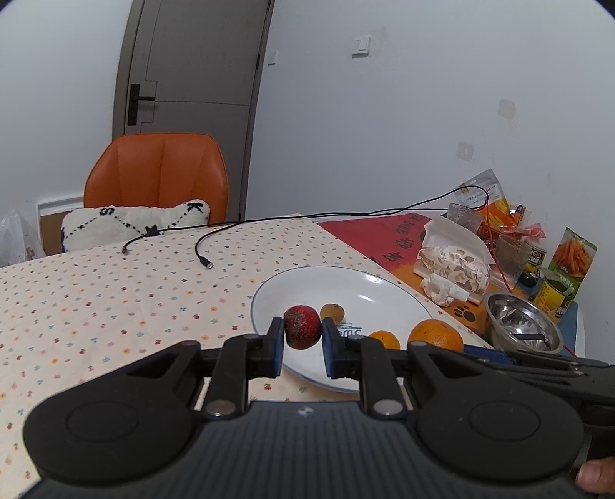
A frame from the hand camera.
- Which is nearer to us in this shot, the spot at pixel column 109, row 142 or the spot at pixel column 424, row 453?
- the spot at pixel column 424, row 453
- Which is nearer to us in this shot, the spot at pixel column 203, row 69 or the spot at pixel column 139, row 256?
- the spot at pixel column 139, row 256
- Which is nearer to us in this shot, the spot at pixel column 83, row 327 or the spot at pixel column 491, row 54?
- the spot at pixel column 83, row 327
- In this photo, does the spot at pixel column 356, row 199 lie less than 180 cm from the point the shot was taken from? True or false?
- true
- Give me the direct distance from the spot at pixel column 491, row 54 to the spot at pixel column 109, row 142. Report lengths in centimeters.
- 175.0 cm
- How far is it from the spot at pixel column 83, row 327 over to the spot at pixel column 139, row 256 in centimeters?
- 17.6 cm
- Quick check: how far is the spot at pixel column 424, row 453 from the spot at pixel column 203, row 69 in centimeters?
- 180.4 cm
